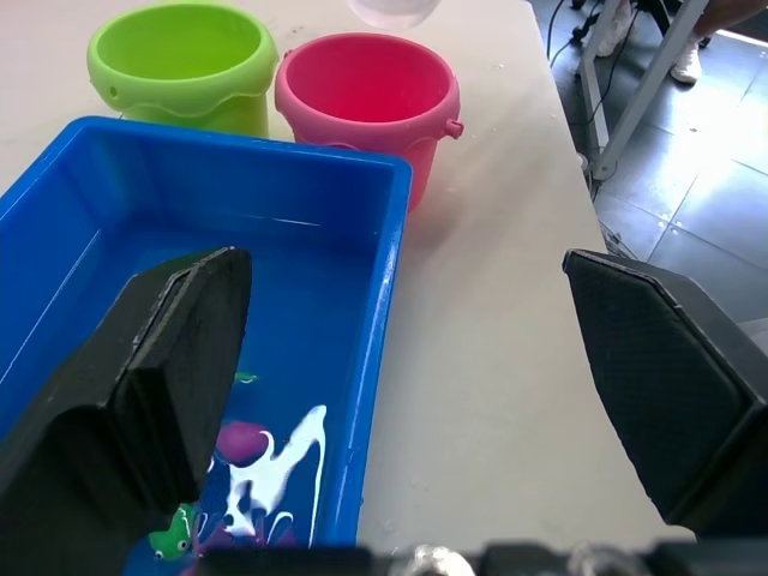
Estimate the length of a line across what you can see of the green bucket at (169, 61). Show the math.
True size ~ 11.2 cm
Endpoints: (87, 51), (273, 75)
Size in pixels = sqrt((273 - 87)**2 + (75 - 51)**2) = 188 px
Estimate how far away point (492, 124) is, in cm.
43.9
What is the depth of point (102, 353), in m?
0.059
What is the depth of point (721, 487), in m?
0.062
